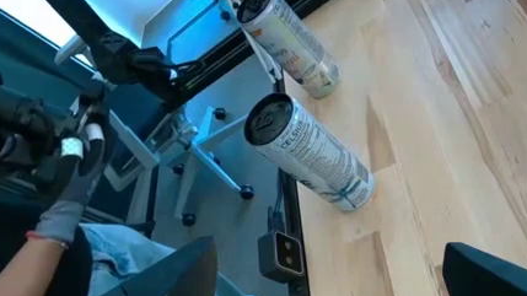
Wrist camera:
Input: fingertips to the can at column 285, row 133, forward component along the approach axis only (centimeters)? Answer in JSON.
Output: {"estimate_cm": 24.2}
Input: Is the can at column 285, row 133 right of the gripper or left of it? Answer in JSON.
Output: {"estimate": "left"}
